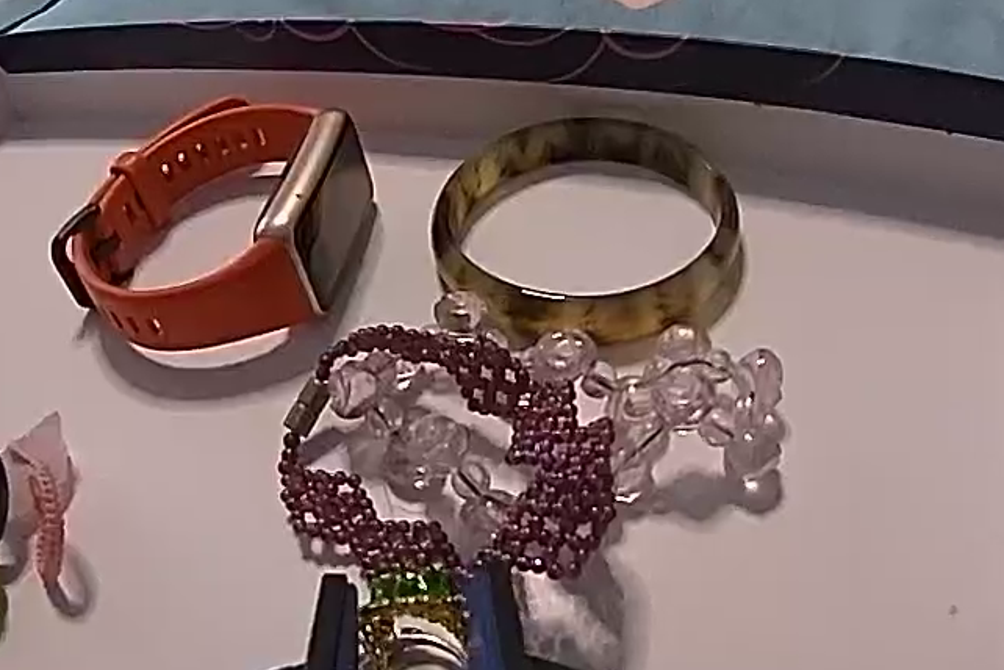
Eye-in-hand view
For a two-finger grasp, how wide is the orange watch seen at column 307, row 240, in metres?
0.070 metres

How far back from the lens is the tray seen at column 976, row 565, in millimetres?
130 millimetres

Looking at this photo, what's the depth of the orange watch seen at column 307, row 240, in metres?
0.181 metres

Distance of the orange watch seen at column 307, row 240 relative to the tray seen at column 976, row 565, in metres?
0.132 metres

